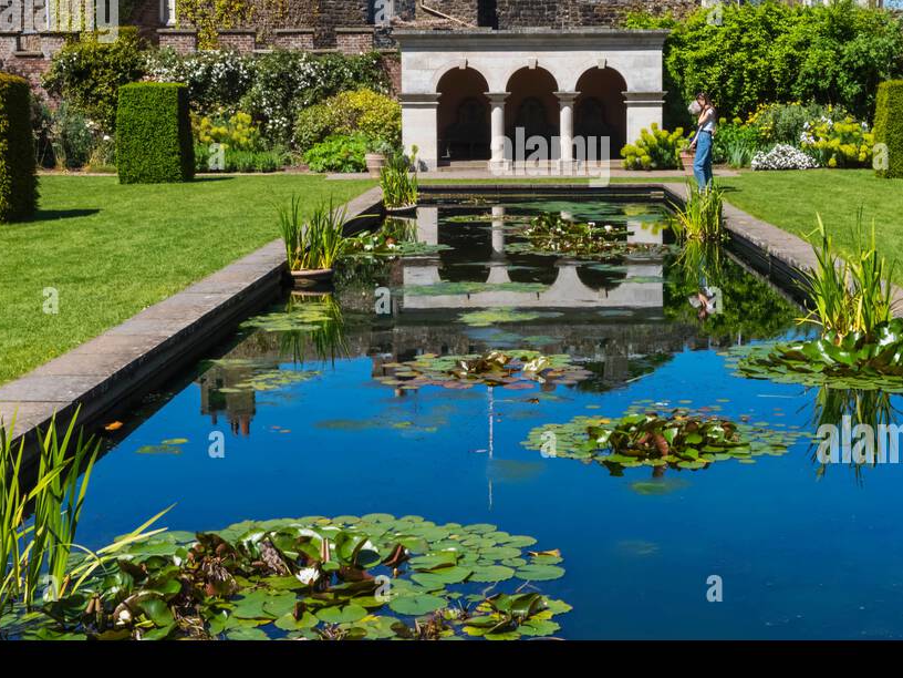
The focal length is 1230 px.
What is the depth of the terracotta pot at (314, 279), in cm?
1034.4
